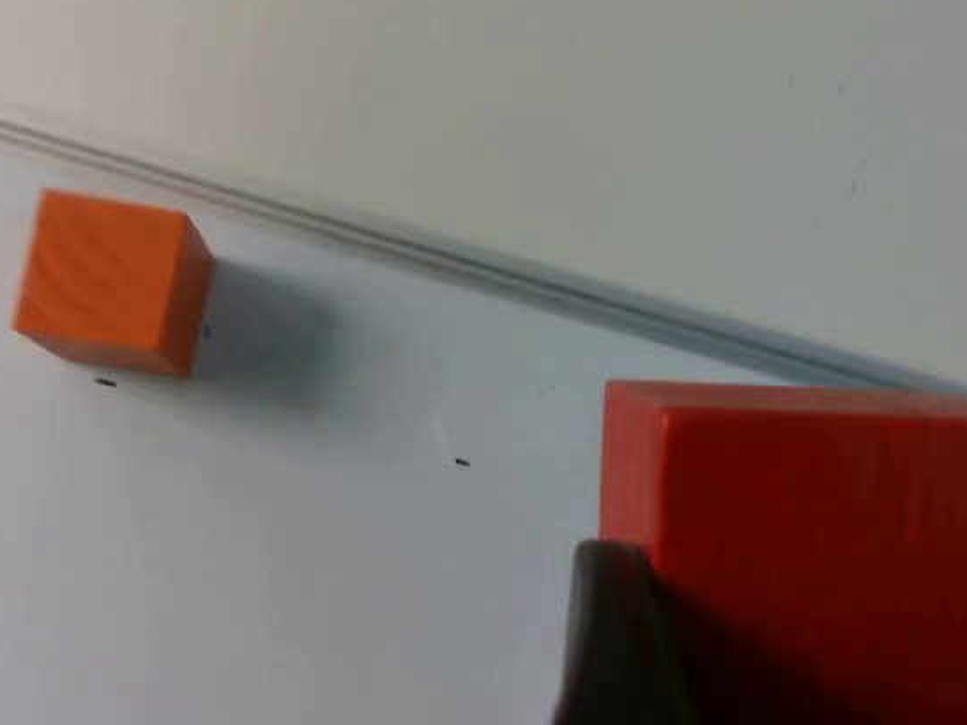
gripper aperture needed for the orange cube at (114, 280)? Approximately 2.6 in.
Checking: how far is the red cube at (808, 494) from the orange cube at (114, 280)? I get 11.6 in.
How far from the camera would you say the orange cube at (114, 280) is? About 14.2 in.
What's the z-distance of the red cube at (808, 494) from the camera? Estimated at 4.2 in.
